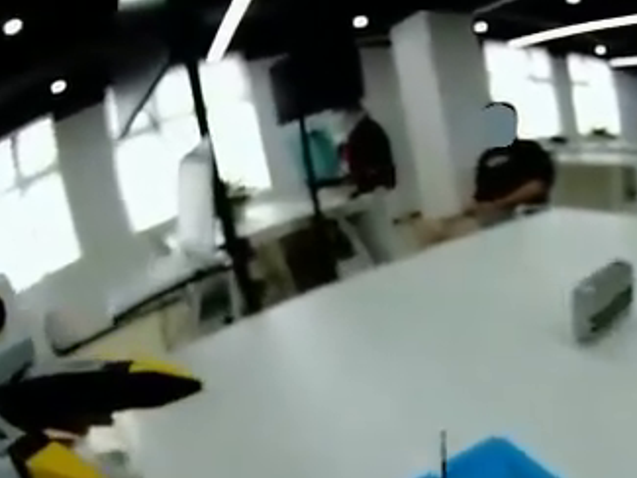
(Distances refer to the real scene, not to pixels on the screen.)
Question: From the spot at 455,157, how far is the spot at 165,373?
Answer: 391.9 centimeters

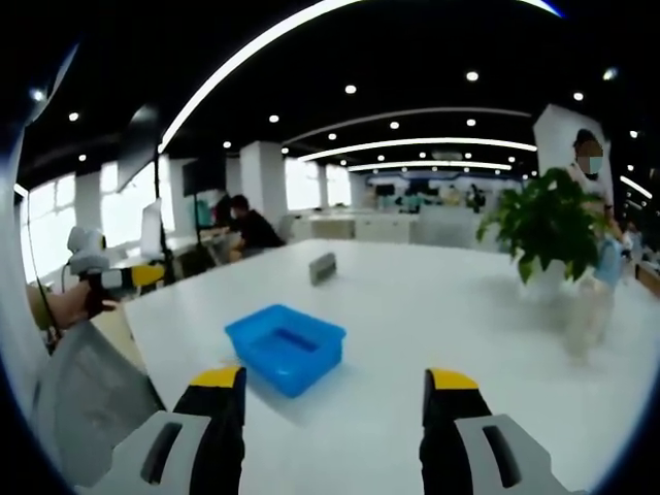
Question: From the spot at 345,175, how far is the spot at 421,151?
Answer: 214.4 centimeters

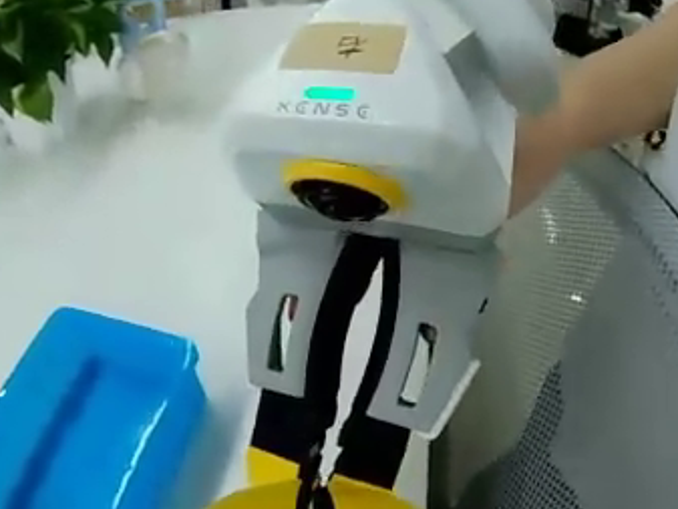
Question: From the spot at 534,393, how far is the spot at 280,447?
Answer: 18.9 centimeters

